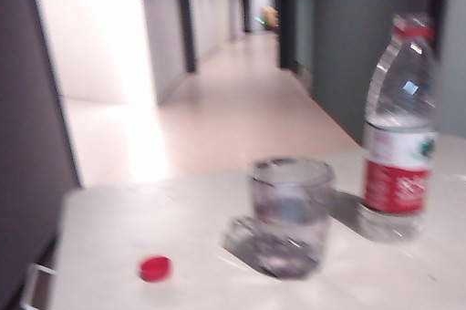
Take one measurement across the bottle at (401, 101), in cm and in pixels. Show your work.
Real size ≈ 22.8 cm
Opposite edges: (392, 239), (407, 15)
Size in pixels = √((407 - 392)² + (239 - 15)²) = 225 px
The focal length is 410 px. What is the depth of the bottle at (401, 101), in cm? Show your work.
Distance from the camera = focal length · real size / size in pixels = 410 · 22.8 / 225 = 41.5 cm
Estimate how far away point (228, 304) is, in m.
0.39
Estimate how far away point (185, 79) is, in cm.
736.3
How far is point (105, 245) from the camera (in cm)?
50.5
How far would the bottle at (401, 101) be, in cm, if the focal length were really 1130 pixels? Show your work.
Distance from the camera = focal length · real size / size in pixels = 1130 · 22.8 / 225 = 114.5 cm
